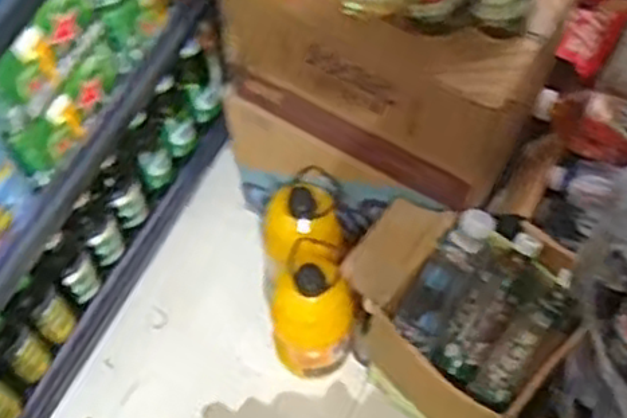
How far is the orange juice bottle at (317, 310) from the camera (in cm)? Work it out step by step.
Edge pixels: (311, 258), (311, 378)
Real span ~ 18.0 cm
Span in the image = 378 - 258 = 120 px
Focal length ~ 880 px
Distance = focal length * real span / span in the image = 880 * 18.0 / 120 = 132.0 cm
